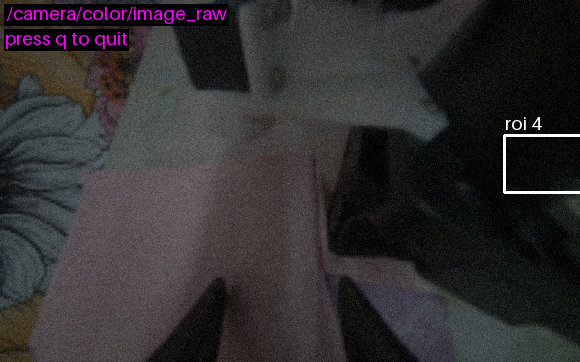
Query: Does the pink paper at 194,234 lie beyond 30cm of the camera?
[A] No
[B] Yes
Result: [A]
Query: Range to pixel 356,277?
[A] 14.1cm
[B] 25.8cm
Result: [A]
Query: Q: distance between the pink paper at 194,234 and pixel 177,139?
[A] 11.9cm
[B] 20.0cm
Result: [B]
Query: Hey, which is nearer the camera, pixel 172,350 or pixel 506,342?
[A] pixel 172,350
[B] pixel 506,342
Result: [A]
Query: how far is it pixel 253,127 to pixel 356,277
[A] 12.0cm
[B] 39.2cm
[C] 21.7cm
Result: [A]
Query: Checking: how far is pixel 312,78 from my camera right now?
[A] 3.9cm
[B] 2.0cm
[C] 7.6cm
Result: [C]
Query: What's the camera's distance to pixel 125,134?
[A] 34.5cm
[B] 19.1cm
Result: [A]
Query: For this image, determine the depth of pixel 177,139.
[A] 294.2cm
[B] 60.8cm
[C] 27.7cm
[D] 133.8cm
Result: [C]
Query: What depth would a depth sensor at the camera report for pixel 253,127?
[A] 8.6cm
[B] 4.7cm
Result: [A]
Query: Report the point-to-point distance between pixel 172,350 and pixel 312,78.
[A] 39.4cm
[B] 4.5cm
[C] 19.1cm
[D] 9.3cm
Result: [D]
